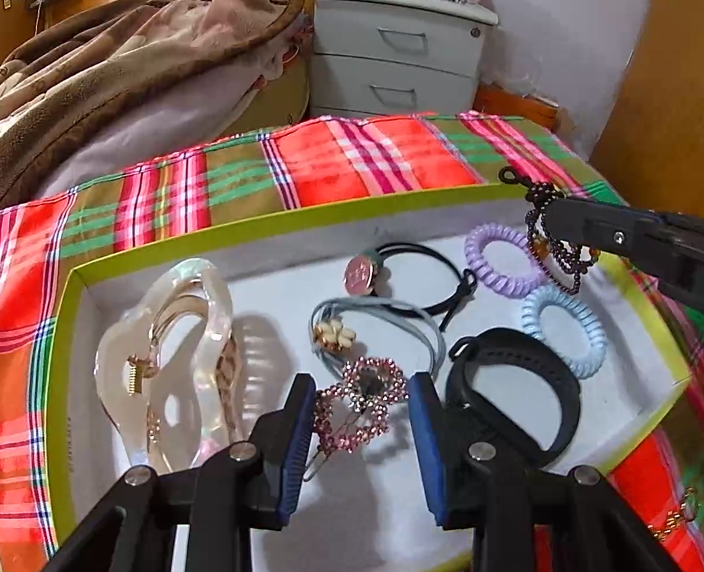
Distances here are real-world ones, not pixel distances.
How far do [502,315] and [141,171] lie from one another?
262 mm

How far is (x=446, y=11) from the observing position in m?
0.559

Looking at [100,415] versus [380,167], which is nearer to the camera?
[100,415]

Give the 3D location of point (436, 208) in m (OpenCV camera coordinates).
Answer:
(0.045, -0.042, 0.185)

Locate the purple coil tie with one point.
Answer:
(499, 261)

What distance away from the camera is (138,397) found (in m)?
0.098

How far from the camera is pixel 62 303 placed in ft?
0.392

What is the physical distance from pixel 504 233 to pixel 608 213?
0.286ft

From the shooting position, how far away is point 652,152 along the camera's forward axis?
0.725 m

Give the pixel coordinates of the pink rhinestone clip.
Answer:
(366, 397)

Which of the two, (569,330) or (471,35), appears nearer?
(569,330)

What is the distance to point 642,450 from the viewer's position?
0.124 meters

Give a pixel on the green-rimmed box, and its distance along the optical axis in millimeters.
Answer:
[76,298], 130 millimeters

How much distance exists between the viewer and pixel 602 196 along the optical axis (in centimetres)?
25.3

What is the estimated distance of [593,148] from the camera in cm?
109.9

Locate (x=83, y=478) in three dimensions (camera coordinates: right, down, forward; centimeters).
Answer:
(-10.5, 7.4, 9.3)

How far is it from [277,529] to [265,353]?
0.090 m

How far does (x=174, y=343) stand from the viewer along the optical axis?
14.7 centimetres
